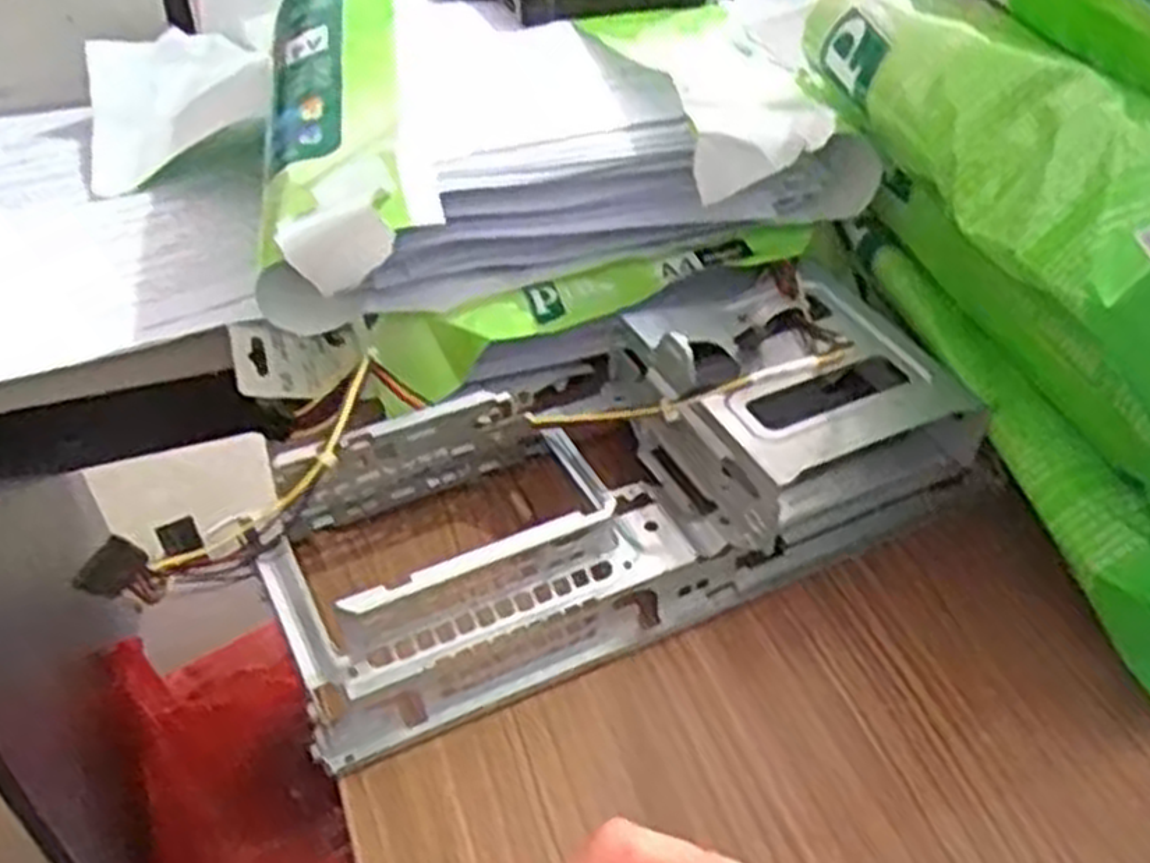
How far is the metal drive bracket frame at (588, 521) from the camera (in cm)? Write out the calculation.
Opposite edges: (285, 642), (932, 358)
True size ≈ 29.6 cm
Apparent size = √((932 - 285)² + (642 - 358)²) = 707 px
Focal length ≈ 1070 px
Distance = focal length · true size / apparent size = 1070 · 29.6 / 707 = 44.8 cm
